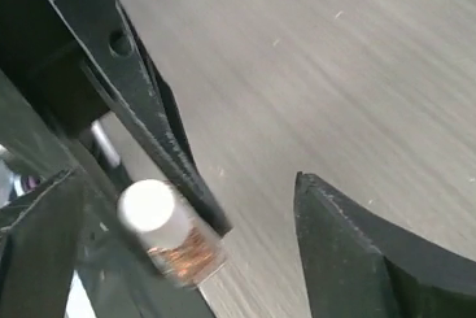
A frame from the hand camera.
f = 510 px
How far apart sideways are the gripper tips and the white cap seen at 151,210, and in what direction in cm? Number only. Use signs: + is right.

-1.0

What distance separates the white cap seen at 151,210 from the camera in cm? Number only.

14.8

